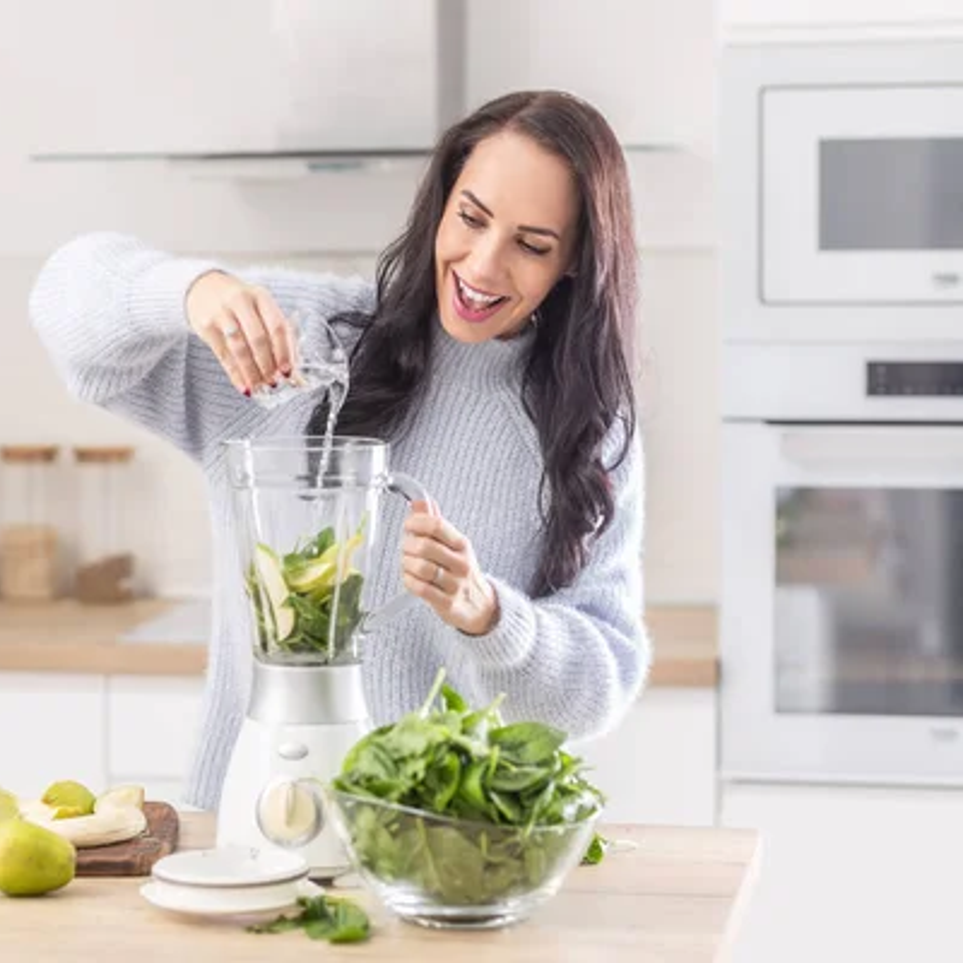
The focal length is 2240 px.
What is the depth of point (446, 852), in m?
1.603
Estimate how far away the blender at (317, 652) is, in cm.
173.7
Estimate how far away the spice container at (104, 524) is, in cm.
368.9
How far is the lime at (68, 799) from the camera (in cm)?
187.1
